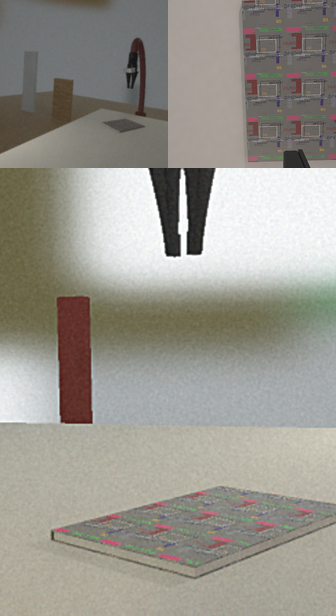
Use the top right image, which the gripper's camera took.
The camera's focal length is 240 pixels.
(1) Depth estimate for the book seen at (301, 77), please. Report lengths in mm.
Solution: 343 mm
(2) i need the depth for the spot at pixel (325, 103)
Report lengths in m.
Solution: 0.35 m
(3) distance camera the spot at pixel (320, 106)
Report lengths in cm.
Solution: 35 cm
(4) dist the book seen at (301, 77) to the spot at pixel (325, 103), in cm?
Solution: 5 cm
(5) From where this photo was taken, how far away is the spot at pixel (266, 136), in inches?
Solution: 14 in
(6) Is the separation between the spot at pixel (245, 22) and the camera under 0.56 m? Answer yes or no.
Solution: yes
